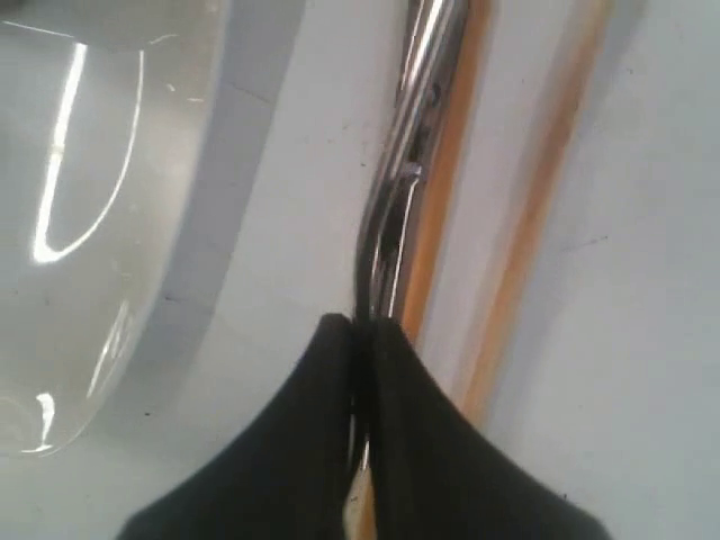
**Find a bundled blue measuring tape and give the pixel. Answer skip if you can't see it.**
skip

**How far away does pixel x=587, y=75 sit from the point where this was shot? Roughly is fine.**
Approx. 6 inches.

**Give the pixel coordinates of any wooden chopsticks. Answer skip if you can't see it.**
x=538, y=197

